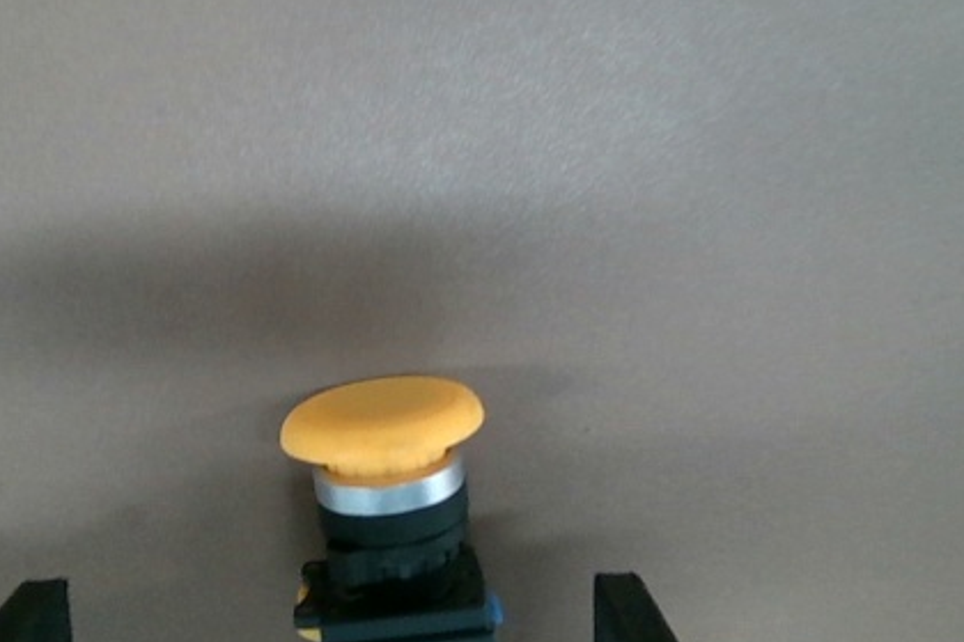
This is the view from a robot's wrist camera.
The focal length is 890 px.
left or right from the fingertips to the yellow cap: right
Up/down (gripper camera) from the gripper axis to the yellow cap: up
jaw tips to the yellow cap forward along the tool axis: 1.1 centimetres
